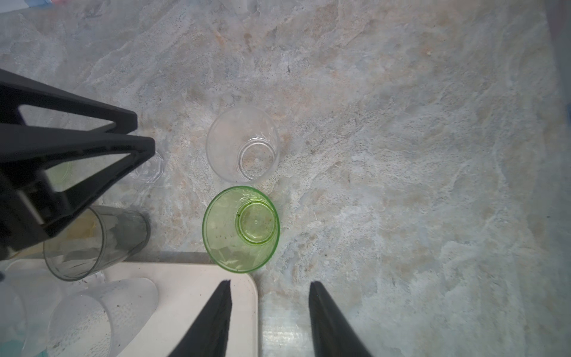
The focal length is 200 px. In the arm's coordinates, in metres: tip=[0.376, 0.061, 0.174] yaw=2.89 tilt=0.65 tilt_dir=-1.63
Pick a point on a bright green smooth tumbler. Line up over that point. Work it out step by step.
Bright green smooth tumbler: pixel (241, 222)
Going straight down, the gripper lands at: (287, 243)
Gap right in the image ≈ -0.061 m
Gap up in the image ≈ 0.025 m
Image right, in the arm's axes = (cos(yaw), sin(yaw)) = (cos(2.89), sin(2.89)) = (-0.969, 0.249)
Image up, in the arm's axes = (-sin(yaw), cos(yaw)) = (-0.249, -0.969)
Move = gap right × image right + gap up × image up = -0.061 × (-0.969, 0.249) + 0.025 × (-0.249, -0.969) = (0.053, -0.039) m
Target = tip + move = (0.376, 0.061) + (0.053, -0.039) = (0.429, 0.022) m
Length of the move = √(0.053² + (-0.039)²) = 0.066 m
Already lined up (within 0.02 m)? 0.066 ≥ 0.02, so no
